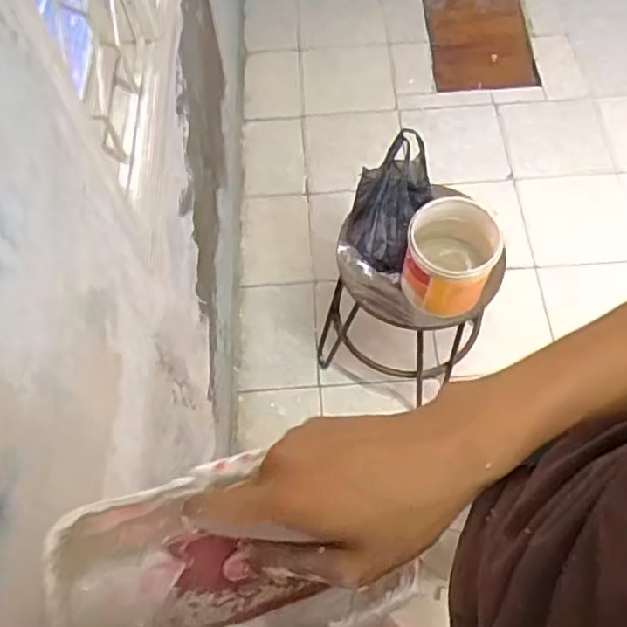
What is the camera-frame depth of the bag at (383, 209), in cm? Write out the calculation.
Opposite edges: (418, 133), (364, 261)
True size parallel to the image plane ~ 26.1 cm
Size in the image = sqrt((418 - 364)**2 + (261 - 133)**2) = 139 px
Focal length ~ 650 px
Depth = focal length * true size / size in the image = 650 * 26.1 / 139 = 122.1 cm
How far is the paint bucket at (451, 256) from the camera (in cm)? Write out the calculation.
Opposite edges: (451, 196), (451, 317)
True size parallel to the image plane ~ 21.4 cm
Size in the image = 317 - 196 = 121 px
Depth = focal length * true size / size in the image = 650 * 21.4 / 121 = 115.0 cm
